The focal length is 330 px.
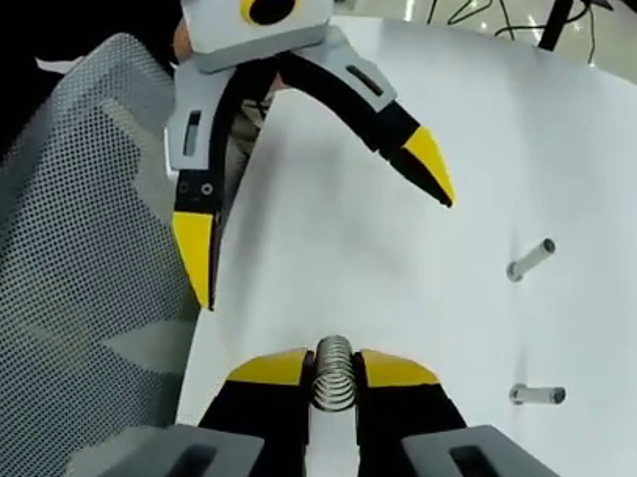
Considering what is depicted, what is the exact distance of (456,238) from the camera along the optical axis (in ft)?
0.853

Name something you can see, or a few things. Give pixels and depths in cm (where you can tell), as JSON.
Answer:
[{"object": "mesh chair", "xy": [63, 297]}, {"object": "spring", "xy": [334, 377], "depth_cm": 11.6}]

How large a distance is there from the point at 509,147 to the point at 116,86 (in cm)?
36.1

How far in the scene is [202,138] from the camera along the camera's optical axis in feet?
0.522

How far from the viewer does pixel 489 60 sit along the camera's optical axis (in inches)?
13.83

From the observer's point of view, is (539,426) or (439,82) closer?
(539,426)

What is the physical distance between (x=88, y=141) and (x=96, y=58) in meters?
0.060

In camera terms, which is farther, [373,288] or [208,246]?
[373,288]

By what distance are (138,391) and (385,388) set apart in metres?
0.235

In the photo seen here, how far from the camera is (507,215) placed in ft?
0.865

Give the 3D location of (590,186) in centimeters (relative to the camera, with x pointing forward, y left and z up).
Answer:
(26.6, -29.3, 4.8)

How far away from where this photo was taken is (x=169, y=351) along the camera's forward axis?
0.862 ft

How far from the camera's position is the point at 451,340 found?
0.748 ft

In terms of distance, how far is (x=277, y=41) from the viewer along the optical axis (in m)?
0.152

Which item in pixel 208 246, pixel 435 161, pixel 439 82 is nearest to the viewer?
pixel 208 246

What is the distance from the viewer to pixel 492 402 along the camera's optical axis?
0.669 feet

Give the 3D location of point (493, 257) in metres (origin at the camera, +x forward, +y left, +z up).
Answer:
(0.250, -0.146, -0.018)

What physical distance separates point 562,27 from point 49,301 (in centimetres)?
80.4
